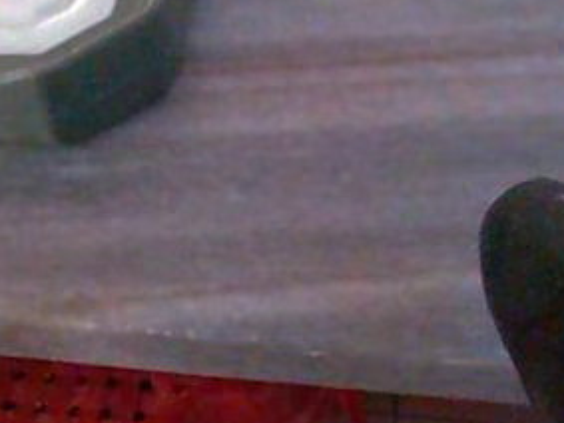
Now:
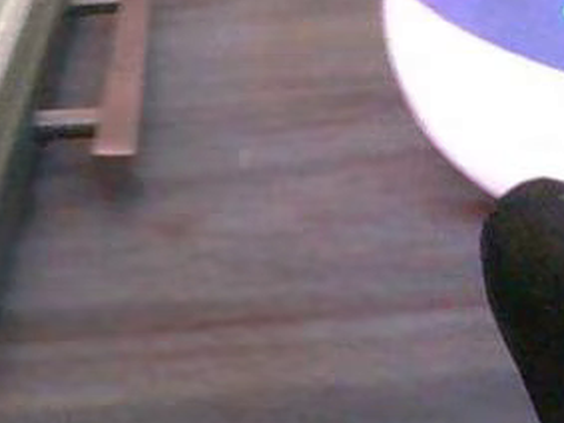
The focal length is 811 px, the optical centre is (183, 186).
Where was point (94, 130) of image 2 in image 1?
out of view
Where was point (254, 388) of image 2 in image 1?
[452, 117]
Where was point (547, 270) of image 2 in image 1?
on the gripper
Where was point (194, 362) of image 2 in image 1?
[387, 92]
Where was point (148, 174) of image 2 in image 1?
out of view
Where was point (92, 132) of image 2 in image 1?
out of view
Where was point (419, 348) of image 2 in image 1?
out of view
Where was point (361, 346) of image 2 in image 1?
out of view
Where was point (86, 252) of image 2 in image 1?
out of view
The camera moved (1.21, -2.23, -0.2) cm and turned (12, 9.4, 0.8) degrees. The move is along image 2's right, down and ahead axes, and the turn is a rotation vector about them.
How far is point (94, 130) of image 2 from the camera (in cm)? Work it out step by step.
Same point in image 1: out of view, so can't triangulate
Estimated depth ~ 23.7 cm
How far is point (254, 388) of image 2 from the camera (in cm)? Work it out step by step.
Same point in image 1: (452, 117)
Lens distortion: small
Without the rotation = (452, 117) rotated by (-12, -9.4, -0.8) degrees = (311, 285)
Disparity in y = 285 - 388 = -103 px
Pixels from centre = 285 - 186 = 99 px
Depth = (focal length * move down - pixels from centre * move ahead) / disparity = (811 * (-2.23) - 99 * (-0.2)) / (-103) = (-1808.53 - (-19.8)) / (-103) = -1788.73 / (-103) = 17.4 cm
